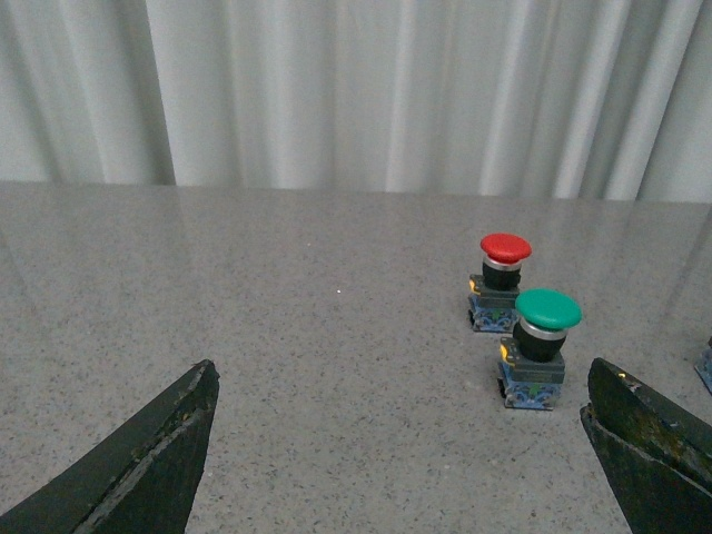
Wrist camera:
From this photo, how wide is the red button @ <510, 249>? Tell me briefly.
The red button @ <510, 249> is roughly 35 millimeters across.
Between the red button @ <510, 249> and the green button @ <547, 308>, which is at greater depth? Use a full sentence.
Of the red button @ <510, 249> and the green button @ <547, 308>, the one sitting further away is the red button.
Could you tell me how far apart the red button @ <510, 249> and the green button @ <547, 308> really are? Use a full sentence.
The red button @ <510, 249> and the green button @ <547, 308> are 85 millimeters apart.
